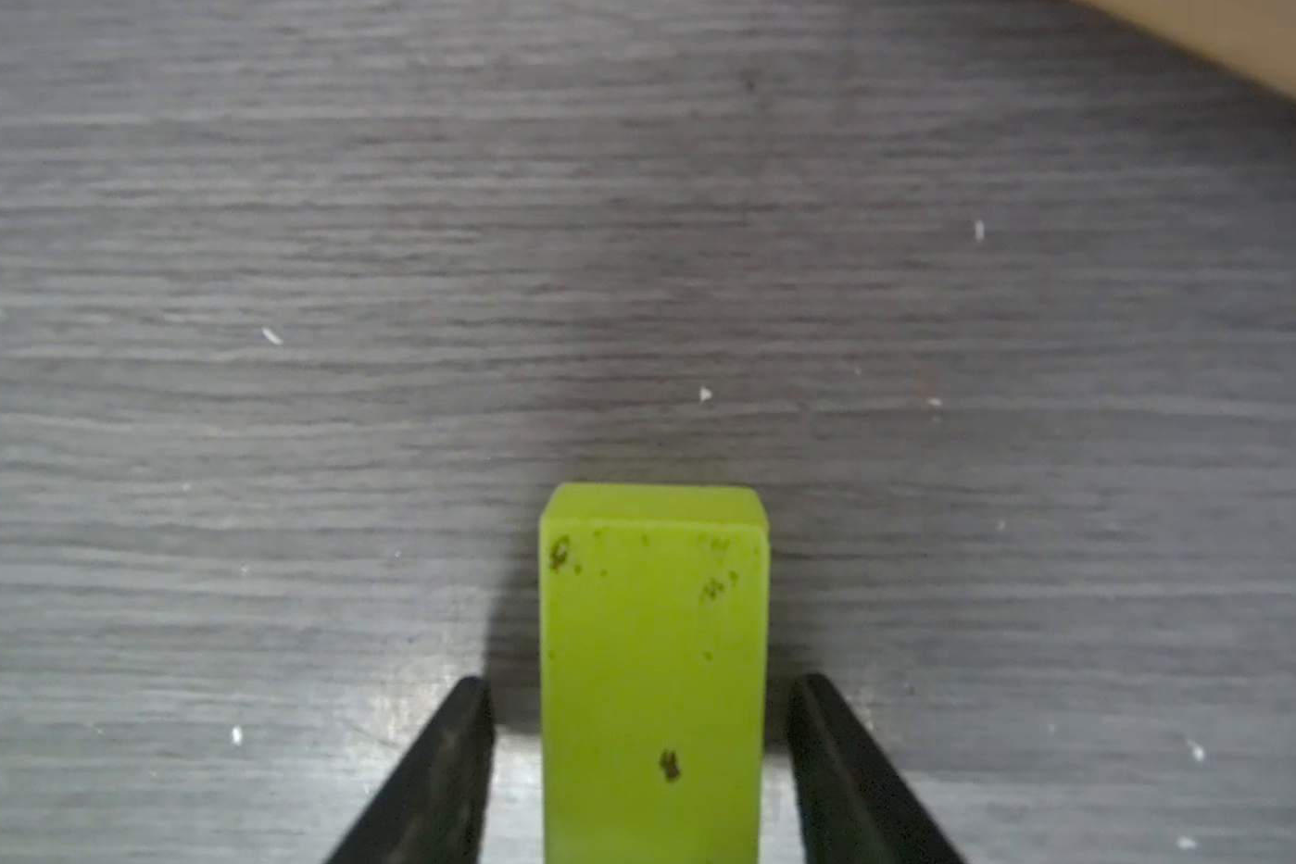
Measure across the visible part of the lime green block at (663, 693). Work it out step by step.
Actual span ≈ 2.7 cm
Edge pixels: (542, 693), (762, 693)
Span in pixels = 762 - 542 = 220 px
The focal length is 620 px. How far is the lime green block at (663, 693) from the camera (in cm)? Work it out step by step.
Distance from the camera = focal length · actual span / span in pixels = 620 · 2.7 / 220 = 7.6 cm
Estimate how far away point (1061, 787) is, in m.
0.091
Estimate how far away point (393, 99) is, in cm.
8.5
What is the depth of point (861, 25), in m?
0.080
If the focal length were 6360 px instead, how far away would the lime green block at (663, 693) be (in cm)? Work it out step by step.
Distance from the camera = focal length · actual span / span in pixels = 6360 · 2.7 / 220 = 78.1 cm
